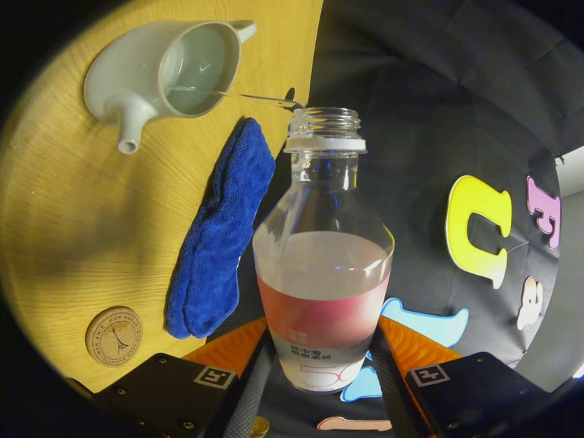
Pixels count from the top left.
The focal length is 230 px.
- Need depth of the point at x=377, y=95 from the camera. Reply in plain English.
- Measured from the camera, the point at x=377, y=95 is 18.5 in away.
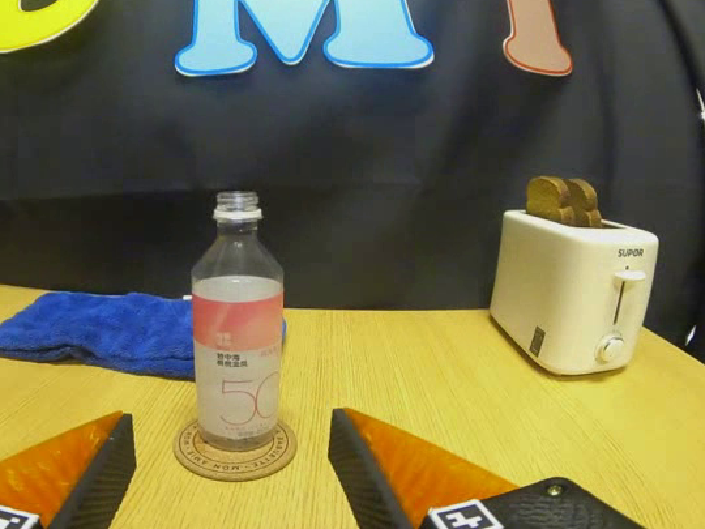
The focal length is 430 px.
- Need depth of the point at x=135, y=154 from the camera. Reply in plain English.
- Measured from the camera, the point at x=135, y=154 is 20.5 in away.
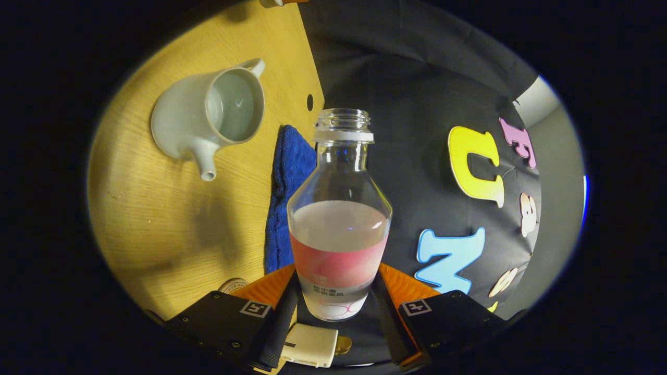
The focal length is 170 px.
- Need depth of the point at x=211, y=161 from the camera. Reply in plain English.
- Measured from the camera, the point at x=211, y=161 is 3.2 in away.
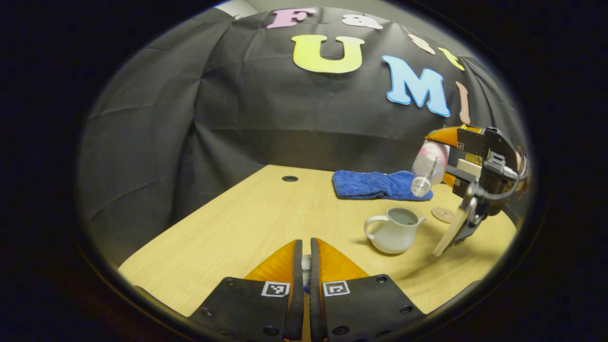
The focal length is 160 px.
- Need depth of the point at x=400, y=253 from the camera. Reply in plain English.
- Measured from the camera, the point at x=400, y=253 is 7.2 in away.
